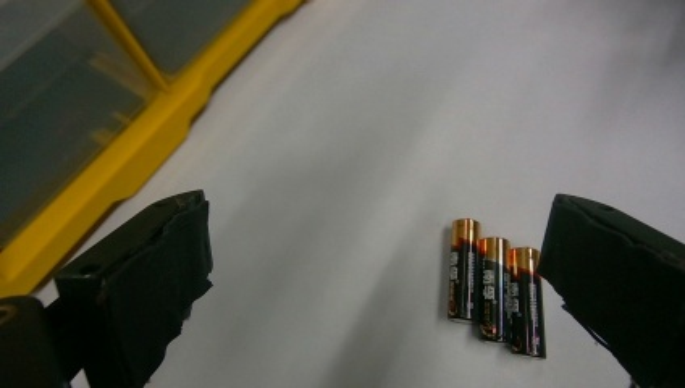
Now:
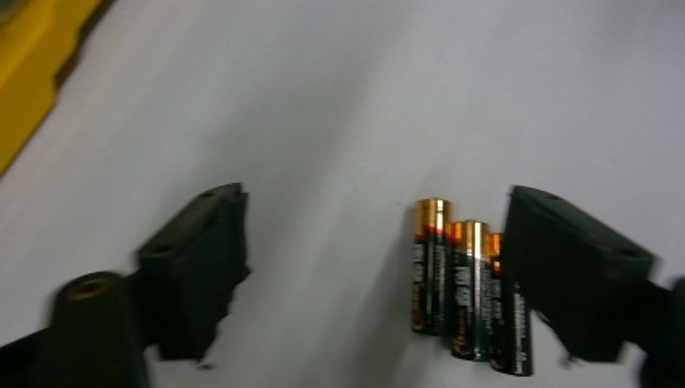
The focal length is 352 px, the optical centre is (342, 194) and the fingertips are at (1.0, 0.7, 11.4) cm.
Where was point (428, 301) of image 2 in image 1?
[462, 295]
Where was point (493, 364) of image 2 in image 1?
[512, 347]
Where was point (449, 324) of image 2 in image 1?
[478, 312]
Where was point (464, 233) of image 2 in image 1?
[489, 246]
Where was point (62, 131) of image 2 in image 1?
[189, 156]
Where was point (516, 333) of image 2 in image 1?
[531, 323]
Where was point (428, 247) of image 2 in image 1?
[462, 254]
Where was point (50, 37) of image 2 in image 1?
[197, 92]
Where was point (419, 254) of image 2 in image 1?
[454, 259]
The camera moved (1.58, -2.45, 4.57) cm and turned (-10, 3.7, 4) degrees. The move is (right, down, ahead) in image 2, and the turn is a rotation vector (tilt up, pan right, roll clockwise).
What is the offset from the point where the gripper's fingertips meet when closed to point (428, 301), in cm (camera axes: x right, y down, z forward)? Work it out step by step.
Match in image 1: (462, 295)
Lens distortion: small
Corrected for the turn = (462, 295) rotated by (10, -3.7, -4) degrees = (438, 222)
Shift in y = 222 - 301 = -79 px
Pixels from centre = 222 - 194 = 28 px
Depth = (focal length × move down - pixels from centre × move ahead) / shift = (352 × (-2.45) - 28 × 4.57) / (-79) = (-862.4 - 127.96) / (-79) = -990.36 / (-79) = 12.5 cm
Right of the camera = (x - centre x) × depth / focal length = (428 - 342) × 12.5 / 352 = 3.1 cm
Down from the camera = (y - centre y) × depth / focal length = (301 - 194) × 12.5 / 352 = 3.8 cm
Offset = (right, down, depth) - fingertips = (3.1, 3.8, 12.5) - (1.0, 0.7, 11.4) = (2.1, 3.1, 1.1) cm
If I closed now, would that point be between the fingertips? no
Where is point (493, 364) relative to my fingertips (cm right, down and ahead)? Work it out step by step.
Match in image 1: (512, 347)
Lens distortion: small
Corrected for the turn = (512, 347) rotated by (10, -3.7, -4) degrees = (484, 265)
Shift in y = 265 - 364 = -99 px
Pixels from centre = 265 - 194 = 71 px
Depth = (focal length × move down - pixels from centre × move ahead) / shift = (352 × (-2.45) - 71 × 4.57) / (-99) = (-862.4 - 324.47) / (-99) = -1186.87 / (-99) = 12.0 cm
Right of the camera = (x - centre x) × depth / focal length = (493 - 342) × 12.0 / 352 = 5.1 cm
Down from the camera = (y - centre y) × depth / focal length = (364 - 194) × 12.0 / 352 = 5.8 cm
Offset = (right, down, depth) - fingertips = (5.1, 5.8, 12.0) - (1.0, 0.7, 11.4) = (4.1, 5.1, 0.6) cm
If I closed now, would that point be between the fingertips? no
